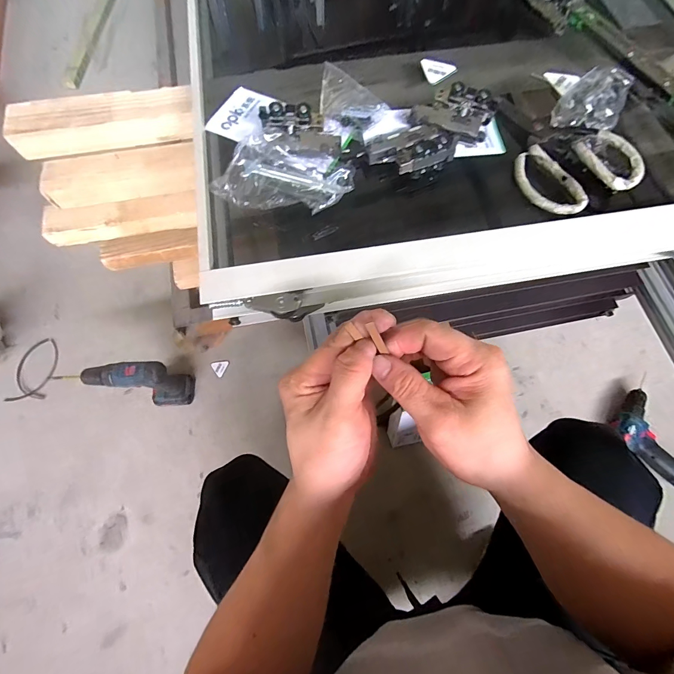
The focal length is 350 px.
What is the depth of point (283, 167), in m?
0.349
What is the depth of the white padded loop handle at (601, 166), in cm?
36.6
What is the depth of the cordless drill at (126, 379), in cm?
76.0
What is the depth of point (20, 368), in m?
0.873
